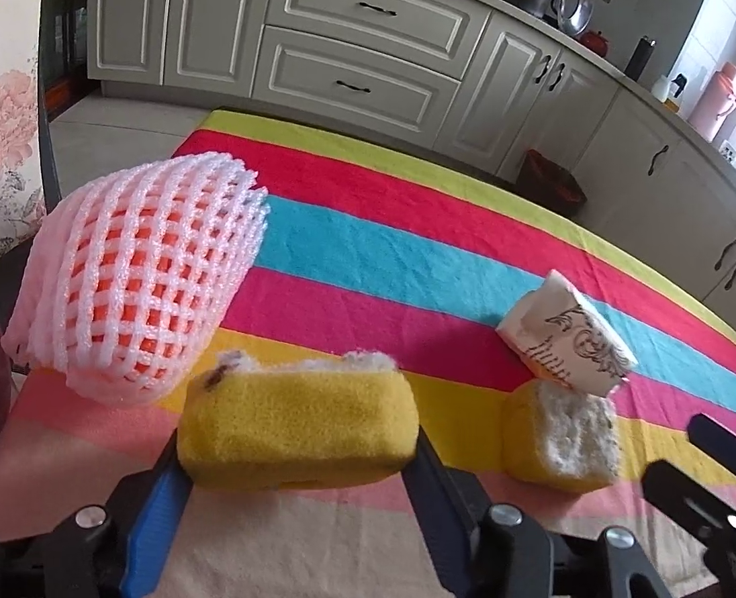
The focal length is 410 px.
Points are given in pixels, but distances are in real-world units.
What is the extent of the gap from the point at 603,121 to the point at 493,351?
163.7 cm

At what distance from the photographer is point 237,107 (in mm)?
1488

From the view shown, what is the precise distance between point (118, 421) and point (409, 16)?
1509 millimetres

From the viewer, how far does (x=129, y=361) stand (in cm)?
10.5

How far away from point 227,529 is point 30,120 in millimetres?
476

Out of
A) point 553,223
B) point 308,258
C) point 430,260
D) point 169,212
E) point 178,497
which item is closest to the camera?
point 178,497

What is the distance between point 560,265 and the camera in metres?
0.322

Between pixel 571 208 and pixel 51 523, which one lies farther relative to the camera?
pixel 571 208

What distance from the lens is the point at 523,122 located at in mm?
1455

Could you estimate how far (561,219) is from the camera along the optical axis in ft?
1.256

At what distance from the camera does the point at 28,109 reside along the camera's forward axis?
0.308 meters

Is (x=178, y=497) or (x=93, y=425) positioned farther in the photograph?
(x=93, y=425)

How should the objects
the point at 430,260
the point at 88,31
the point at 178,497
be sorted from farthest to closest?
the point at 88,31 → the point at 430,260 → the point at 178,497

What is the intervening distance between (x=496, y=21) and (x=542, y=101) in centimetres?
36.1

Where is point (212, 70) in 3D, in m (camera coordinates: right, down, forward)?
(-0.558, -0.904, 1.352)

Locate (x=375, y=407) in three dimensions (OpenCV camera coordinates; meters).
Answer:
(0.002, 0.027, 0.102)

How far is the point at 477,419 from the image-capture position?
19.5cm

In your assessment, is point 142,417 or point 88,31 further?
point 88,31

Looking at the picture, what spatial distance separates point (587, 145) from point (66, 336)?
1.832 meters

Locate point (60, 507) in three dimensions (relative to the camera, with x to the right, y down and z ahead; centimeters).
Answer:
(-10.9, 7.5, 10.5)

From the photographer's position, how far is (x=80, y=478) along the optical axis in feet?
0.378

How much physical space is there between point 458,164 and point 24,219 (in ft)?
5.118

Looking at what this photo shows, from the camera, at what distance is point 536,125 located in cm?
145.9
